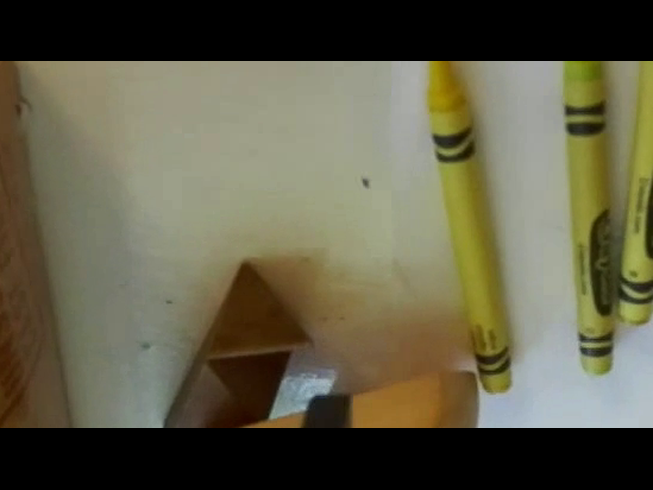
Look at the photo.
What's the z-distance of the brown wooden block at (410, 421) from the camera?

0.202 meters.

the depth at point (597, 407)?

0.233 meters.

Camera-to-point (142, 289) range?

0.223 meters.

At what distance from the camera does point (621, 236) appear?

0.203 meters.

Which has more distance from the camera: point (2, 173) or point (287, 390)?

Point (287, 390).

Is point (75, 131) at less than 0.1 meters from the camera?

Nope.

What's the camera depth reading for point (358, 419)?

0.203 meters.

